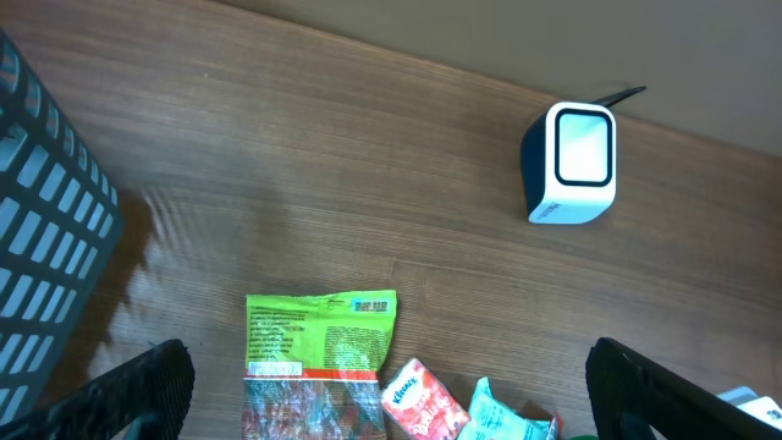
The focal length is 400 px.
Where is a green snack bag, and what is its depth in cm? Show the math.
Location: (319, 336)
Edge pixels: (246, 365), (380, 365)
Span in pixels = 380 − 246 = 134 px
Physical span ≈ 12.0 cm
Distance from the camera = focal length × physical span ÷ span in pixels = 400 × 12.0 ÷ 134 = 35.8 cm
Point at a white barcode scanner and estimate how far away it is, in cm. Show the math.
Location: (568, 144)
Edge pixels: (524, 136), (615, 162)
Span in pixels = √((615 − 524)² + (162 − 136)²) = 95 px
Physical span ≈ 10.3 cm
Distance from the camera = focal length × physical span ÷ span in pixels = 400 × 10.3 ÷ 95 = 43.4 cm
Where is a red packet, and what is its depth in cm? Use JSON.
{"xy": [419, 403], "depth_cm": 35.6}
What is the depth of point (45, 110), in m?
0.256
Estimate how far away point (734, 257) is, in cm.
52.2
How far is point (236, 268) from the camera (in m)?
0.397
